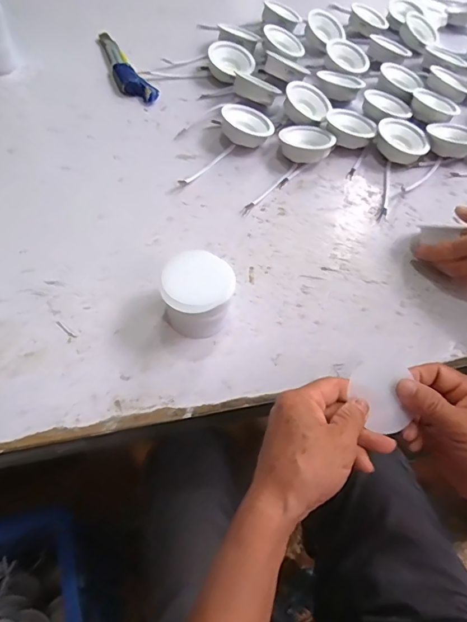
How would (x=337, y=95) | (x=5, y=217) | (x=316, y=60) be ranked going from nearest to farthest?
(x=5, y=217)
(x=337, y=95)
(x=316, y=60)

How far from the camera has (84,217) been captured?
0.510m

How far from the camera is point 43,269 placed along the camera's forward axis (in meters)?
0.463

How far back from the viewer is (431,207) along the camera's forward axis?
55.7 cm

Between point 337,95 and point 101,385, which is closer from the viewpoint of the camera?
point 101,385

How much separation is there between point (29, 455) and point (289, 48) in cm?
70.1

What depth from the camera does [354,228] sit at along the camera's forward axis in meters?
0.530

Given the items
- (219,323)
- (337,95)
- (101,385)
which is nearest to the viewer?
(101,385)

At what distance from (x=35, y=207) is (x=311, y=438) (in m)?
0.414

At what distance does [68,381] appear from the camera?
0.399 metres

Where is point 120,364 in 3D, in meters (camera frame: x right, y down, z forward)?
(-0.106, 0.050, 0.410)

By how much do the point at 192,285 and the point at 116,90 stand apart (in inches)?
16.45

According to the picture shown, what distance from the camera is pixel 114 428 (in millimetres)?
378

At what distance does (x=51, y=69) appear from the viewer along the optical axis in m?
0.681

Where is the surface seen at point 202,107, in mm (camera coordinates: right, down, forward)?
(-44, -295, 632)

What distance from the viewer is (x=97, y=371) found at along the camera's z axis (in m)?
0.406

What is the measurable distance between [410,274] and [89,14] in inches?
29.29

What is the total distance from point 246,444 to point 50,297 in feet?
0.944

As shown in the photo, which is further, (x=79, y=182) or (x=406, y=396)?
(x=79, y=182)

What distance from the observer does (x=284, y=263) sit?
0.491 meters

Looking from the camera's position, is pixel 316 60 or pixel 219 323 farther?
pixel 316 60

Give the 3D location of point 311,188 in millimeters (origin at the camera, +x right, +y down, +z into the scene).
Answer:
(101, -158, 563)

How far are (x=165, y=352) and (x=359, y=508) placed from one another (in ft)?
1.008
